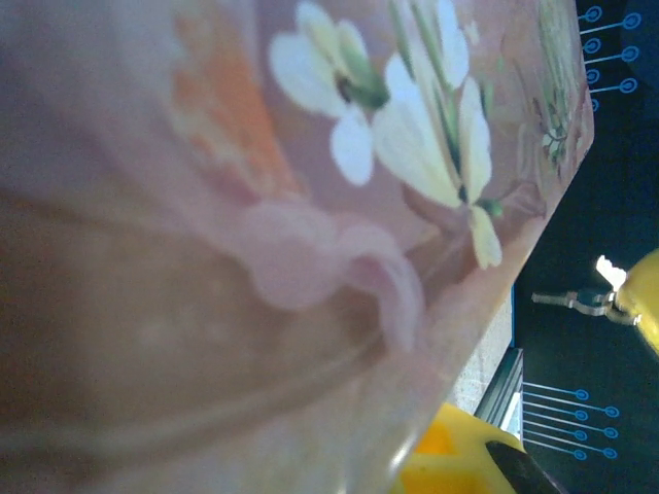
Is the point at <549, 332> nearer to the point the photo was taken from than the point at <650, 266>? (yes/no) Answer: no
Is the point at <521, 339> nearer to the point the photo was taken from than the point at <591, 53>? (yes/no) Answer: no
Please tell me the depth of the point at <636, 254> as seen from the camera. Use centimeters. Answer: 53.4 cm
Does the point at <647, 360> sit beyond the 20 cm mark from the camera? (yes/no) Answer: yes
Give the depth of the point at <582, 336> relative to the camera. Use centimeters. Answer: 59.5 cm
What distance is there between the point at <650, 266> and the point at <647, 360>? Use centimeters. Answer: 52.6 cm
The point at <582, 336> from the point at <549, 332>, distance? Use centimeters. Answer: 4.4 cm
